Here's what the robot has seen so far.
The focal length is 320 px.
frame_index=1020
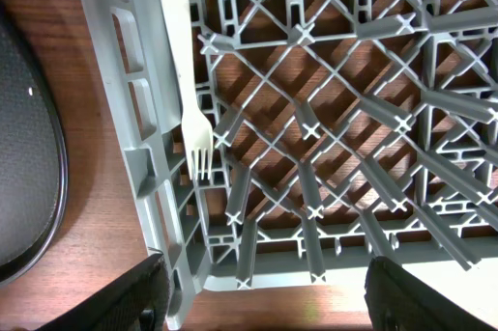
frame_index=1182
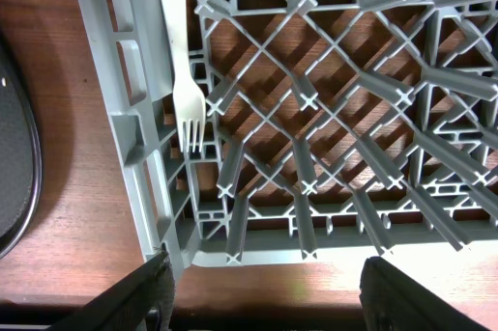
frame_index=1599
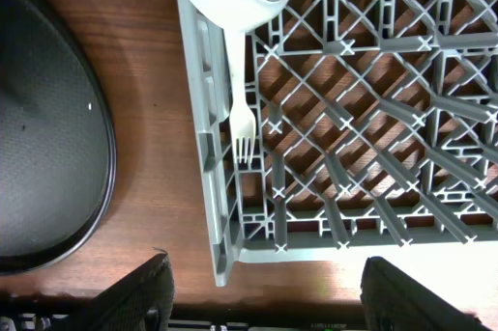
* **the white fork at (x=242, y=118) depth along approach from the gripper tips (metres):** 0.214
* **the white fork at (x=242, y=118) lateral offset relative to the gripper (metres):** left by 0.026
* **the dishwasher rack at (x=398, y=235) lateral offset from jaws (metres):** right by 0.111
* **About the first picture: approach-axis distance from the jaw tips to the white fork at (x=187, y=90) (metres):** 0.167
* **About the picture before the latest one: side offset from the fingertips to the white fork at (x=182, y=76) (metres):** left by 0.064
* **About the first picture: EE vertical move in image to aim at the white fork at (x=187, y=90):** up
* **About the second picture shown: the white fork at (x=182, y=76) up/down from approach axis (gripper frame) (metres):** up by 0.030
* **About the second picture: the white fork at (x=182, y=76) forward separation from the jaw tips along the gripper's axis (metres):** 0.164
